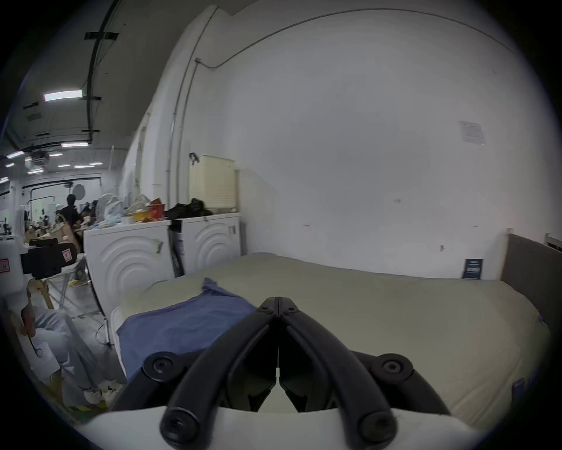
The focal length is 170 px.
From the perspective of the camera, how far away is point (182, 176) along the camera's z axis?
5.639ft

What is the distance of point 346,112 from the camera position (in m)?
0.962

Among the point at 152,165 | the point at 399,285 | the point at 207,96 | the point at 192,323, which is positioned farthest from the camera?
the point at 207,96

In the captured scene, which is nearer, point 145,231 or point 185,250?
point 145,231

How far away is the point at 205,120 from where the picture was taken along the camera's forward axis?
71.52 inches

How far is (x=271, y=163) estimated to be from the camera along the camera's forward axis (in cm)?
135.1

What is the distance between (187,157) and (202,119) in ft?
2.028

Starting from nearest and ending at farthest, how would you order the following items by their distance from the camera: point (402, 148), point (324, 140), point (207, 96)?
point (402, 148), point (324, 140), point (207, 96)

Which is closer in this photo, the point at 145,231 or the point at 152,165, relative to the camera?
the point at 145,231

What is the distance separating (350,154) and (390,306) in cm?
94.0

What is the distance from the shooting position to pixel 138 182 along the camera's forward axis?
1.934 meters

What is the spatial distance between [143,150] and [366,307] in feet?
10.075

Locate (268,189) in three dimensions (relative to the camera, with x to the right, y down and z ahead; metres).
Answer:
(-0.105, -0.303, 1.390)

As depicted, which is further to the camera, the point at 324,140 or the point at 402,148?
the point at 324,140

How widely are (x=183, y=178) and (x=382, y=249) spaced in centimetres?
211.9

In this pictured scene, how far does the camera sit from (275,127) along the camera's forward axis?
1287 millimetres

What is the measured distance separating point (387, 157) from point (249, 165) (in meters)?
1.164

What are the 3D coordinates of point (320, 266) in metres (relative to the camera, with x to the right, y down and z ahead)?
(0.270, 0.281, 1.105)

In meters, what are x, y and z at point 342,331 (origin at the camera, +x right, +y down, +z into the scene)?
(0.206, 0.354, 0.460)

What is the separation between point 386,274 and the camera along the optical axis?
35.25 inches

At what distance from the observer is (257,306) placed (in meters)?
0.632

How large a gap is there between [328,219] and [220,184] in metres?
0.930

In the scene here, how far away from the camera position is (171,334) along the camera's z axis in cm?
38.3
